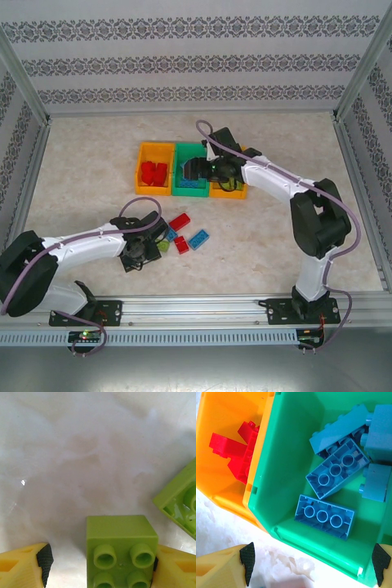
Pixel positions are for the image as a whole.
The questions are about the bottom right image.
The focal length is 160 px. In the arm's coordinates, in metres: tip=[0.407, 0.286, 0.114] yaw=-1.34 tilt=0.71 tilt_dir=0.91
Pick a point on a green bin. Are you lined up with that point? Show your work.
Green bin: pixel (292, 453)
Going straight down, the gripper lands at: (349, 532)
Offset right in the image ≈ -0.050 m
Offset up in the image ≈ 0.081 m
Image right, in the arm's axes = (cos(yaw), sin(yaw)) = (cos(-1.34), sin(-1.34)) = (0.229, -0.973)
Image up, in the arm's axes = (-sin(yaw), cos(yaw)) = (0.973, 0.229)
Move = offset right * image right + offset up * image up = -0.050 * (0.229, -0.973) + 0.081 * (0.973, 0.229) = (0.067, 0.067) m
Target = tip + move = (0.407, 0.286) + (0.067, 0.067) = (0.474, 0.353) m
Distance to move = sqrt(0.067^2 + 0.067^2) = 0.095 m
Lined up (within 0.02 m)? 0.095 >= 0.02, so no
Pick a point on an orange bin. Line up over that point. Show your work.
Orange bin: pixel (214, 416)
Going straight down, the gripper lands at: (349, 532)
Offset right in the image ≈ -0.156 m
Offset up in the image ≈ 0.140 m
Image right, in the arm's axes = (cos(yaw), sin(yaw)) = (cos(-1.34), sin(-1.34)) = (0.229, -0.973)
Image up, in the arm's axes = (-sin(yaw), cos(yaw)) = (0.973, 0.229)
Move = offset right * image right + offset up * image up = -0.156 * (0.229, -0.973) + 0.140 * (0.973, 0.229) = (0.100, 0.184) m
Target = tip + move = (0.407, 0.286) + (0.100, 0.184) = (0.507, 0.470) m
Distance to move = sqrt(0.100^2 + 0.184^2) = 0.209 m
Lined up before the move (within 0.02 m)? 0.209 >= 0.02, so no
